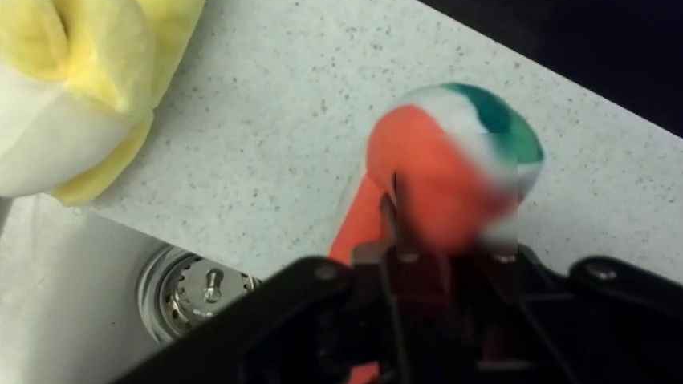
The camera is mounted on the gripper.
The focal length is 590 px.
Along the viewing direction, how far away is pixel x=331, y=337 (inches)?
The depth is 4.9 in.
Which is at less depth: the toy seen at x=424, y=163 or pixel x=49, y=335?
The toy seen at x=424, y=163 is closer.
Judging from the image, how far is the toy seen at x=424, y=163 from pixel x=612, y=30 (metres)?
It comes to 0.876 m.
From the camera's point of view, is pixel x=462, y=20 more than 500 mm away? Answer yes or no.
Yes
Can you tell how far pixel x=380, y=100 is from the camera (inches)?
Maybe 10.5 in.
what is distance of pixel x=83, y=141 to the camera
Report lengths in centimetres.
Roughly 20.9 cm.
